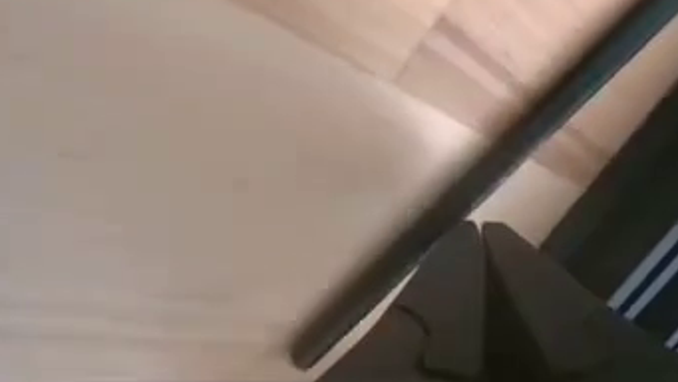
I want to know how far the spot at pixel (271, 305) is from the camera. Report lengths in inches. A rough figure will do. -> about 4 inches
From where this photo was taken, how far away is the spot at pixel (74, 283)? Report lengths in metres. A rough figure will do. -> about 0.09 metres
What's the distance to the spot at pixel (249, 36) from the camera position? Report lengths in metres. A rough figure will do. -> about 0.08 metres
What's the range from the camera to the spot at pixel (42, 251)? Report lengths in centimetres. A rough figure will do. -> about 8 centimetres
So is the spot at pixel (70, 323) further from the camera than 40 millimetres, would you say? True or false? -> true
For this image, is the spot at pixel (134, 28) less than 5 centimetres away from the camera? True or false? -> false
